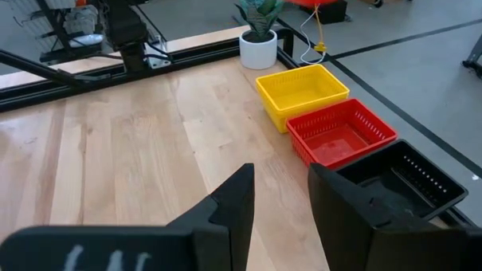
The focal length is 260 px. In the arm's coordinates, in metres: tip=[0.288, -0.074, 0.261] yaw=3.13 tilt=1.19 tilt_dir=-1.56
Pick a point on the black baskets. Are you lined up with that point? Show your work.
Black baskets: at (398, 180)
Spot straight below the gripper: below the picture
Gap right in the picture ≈ 0.205 m
Gap up in the picture ≈ 0.180 m
Picture right, in the arm's axes = (cos(yaw), sin(yaw)) = (cos(3.13), sin(3.13)) = (-1.000, 0.012)
Picture up, in the arm's axes = (-sin(yaw), cos(yaw)) = (-0.012, -1.000)
Move = gap right × picture right + gap up × picture up = 0.205 × (-1.000, 0.012) + 0.180 × (-0.012, -1.000) = (-0.207, -0.178) m
Target = tip + move = (0.288, -0.074) + (-0.207, -0.178) = (0.081, -0.252) m
Distance to move = √((-0.207)² + (-0.178)²) = 0.273 m
Lined up (within 0.02 m)? 0.273 ≥ 0.02, so no
